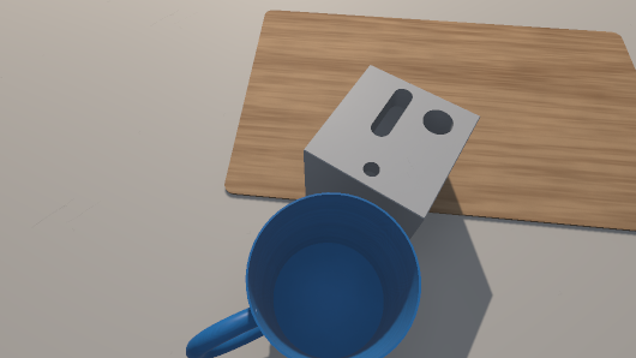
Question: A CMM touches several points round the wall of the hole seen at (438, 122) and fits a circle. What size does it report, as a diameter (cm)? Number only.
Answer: 1.8

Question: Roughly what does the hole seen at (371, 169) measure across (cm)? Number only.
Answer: 1.0

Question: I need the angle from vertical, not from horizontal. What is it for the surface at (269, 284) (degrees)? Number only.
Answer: 8

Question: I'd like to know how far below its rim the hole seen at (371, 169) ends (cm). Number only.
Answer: 1.2

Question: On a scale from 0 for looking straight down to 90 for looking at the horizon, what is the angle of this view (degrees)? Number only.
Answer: 27

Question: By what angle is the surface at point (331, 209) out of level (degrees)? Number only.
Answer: 86

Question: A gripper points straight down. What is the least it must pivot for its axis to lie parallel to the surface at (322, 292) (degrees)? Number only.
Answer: 90

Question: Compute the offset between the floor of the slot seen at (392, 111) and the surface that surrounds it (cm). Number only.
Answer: 1.8

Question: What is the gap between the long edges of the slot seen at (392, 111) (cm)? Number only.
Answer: 1.2

